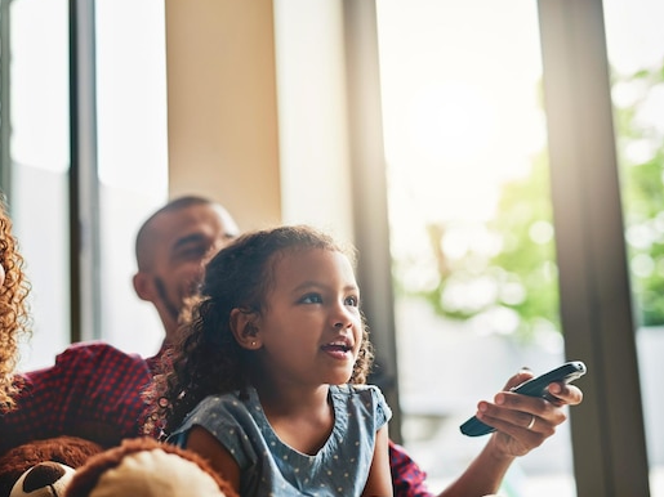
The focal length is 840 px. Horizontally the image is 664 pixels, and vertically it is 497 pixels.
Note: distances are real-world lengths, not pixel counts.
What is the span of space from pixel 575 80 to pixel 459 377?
681mm

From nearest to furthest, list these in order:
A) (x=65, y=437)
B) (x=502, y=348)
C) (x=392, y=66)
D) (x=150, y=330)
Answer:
(x=65, y=437) → (x=392, y=66) → (x=150, y=330) → (x=502, y=348)

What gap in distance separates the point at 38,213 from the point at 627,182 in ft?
2.65

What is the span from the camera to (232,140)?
1.13 meters

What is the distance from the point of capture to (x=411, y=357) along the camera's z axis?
4.35ft

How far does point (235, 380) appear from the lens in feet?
2.29

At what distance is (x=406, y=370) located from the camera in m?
1.19

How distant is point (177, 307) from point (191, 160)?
8.7 inches

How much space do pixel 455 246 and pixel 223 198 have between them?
1.15 feet

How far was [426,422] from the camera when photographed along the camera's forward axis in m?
1.37

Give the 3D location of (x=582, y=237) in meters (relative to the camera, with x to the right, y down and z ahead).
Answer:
(0.30, -0.01, 1.03)

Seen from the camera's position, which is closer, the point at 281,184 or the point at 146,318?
the point at 281,184

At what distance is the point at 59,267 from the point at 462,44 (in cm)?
66

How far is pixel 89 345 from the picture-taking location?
98 cm

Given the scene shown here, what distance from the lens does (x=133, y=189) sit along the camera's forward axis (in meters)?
1.26

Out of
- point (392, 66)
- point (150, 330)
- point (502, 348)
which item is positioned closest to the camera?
point (392, 66)

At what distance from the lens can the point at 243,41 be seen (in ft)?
3.61

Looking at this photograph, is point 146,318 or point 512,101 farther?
point 146,318

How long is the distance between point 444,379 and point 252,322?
0.94m

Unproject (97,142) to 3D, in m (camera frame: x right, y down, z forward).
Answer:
(-0.33, -0.15, 1.17)

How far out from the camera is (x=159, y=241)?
3.81 ft

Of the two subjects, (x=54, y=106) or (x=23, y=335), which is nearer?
(x=23, y=335)

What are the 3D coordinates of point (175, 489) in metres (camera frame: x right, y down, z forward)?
(-0.10, 0.15, 0.52)
